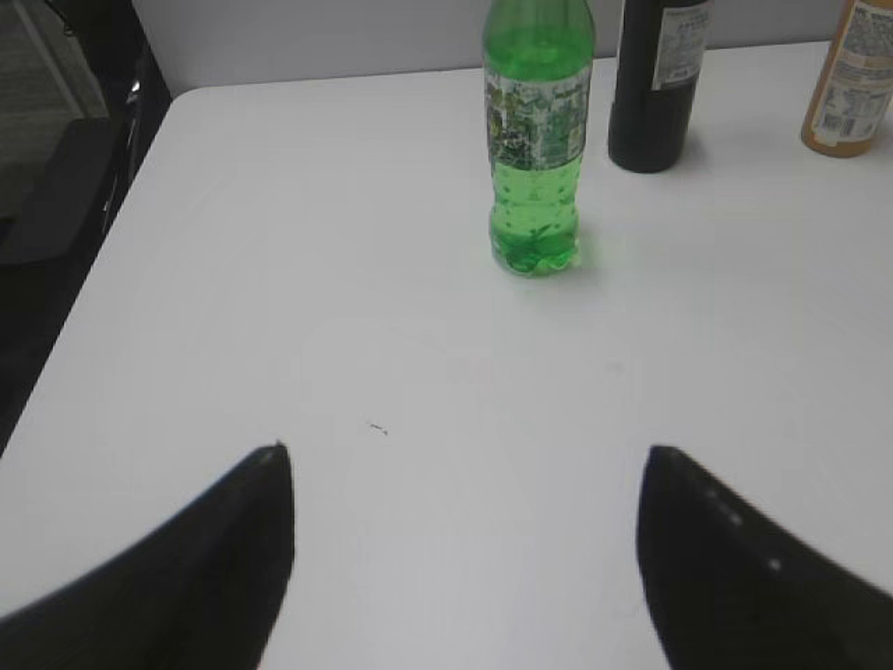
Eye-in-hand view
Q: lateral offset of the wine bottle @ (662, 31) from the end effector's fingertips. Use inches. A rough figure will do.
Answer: The side-to-side move that centers the gripper on the wine bottle @ (662, 31) is 5 in right.
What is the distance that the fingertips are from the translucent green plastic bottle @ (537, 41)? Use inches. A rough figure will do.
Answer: Right now, the translucent green plastic bottle @ (537, 41) is 12 in from the gripper tips.
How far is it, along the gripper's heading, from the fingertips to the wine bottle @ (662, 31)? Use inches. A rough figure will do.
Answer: Measured along the approach axis, the fingertips are short of the wine bottle @ (662, 31) by 15 in.
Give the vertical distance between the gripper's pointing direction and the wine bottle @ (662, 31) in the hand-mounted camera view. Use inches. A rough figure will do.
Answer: Aligning the fingers with the wine bottle @ (662, 31), as seen in the wrist camera, takes a vertical move of 4 in up.
